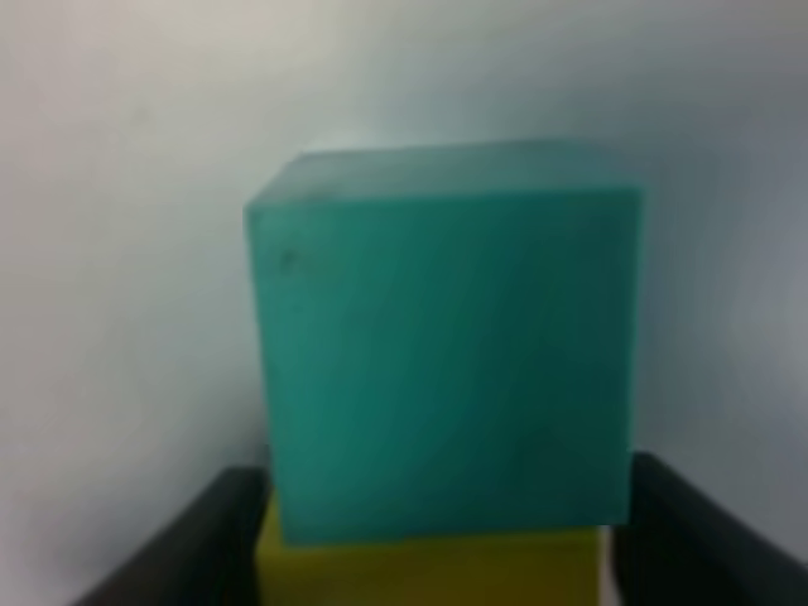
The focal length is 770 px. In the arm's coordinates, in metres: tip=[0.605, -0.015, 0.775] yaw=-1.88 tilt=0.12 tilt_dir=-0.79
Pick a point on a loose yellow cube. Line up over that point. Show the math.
Loose yellow cube: pixel (428, 576)
Going straight down, the gripper lands at: (422, 495)
Error right in the picture ≈ -0.002 m
Error up in the picture ≈ 0.002 m
Picture right, in the arm's axes = (cos(yaw), sin(yaw)) = (cos(-1.88), sin(-1.88)) = (-0.304, -0.953)
Picture up, in the arm's axes = (-sin(yaw), cos(yaw)) = (0.953, -0.304)
Move = error right × picture right + error up × picture up = -0.002 × (-0.304, -0.953) + 0.002 × (0.953, -0.304) = (0.003, 0.001) m
Goal = tip + move = (0.605, -0.015) + (0.003, 0.001) = (0.608, -0.014) m
Length of the move = √(0.003² + 0.001²) = 0.003 m
Lined up before the move (within 0.02 m)? 0.003 < 0.02, so yes
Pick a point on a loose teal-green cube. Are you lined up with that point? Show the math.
Loose teal-green cube: pixel (442, 365)
Going straight down, the gripper lands at: (422, 495)
Error right in the picture ≈ 0.000 m
Error up in the picture ≈ 0.030 m
Picture right, in the arm's axes = (cos(yaw), sin(yaw)) = (cos(-1.88), sin(-1.88)) = (-0.304, -0.953)
Picture up, in the arm's axes = (-sin(yaw), cos(yaw)) = (0.953, -0.304)
Move = error right × picture right + error up × picture up = 0.000 × (-0.304, -0.953) + 0.030 × (0.953, -0.304) = (0.029, -0.009) m
Goal = tip + move = (0.605, -0.015) + (0.029, -0.009) = (0.634, -0.024) m
Length of the move = √(0.029² + (-0.009)²) = 0.030 m
Lined up (within 0.02 m)? 0.030 ≥ 0.02, so no
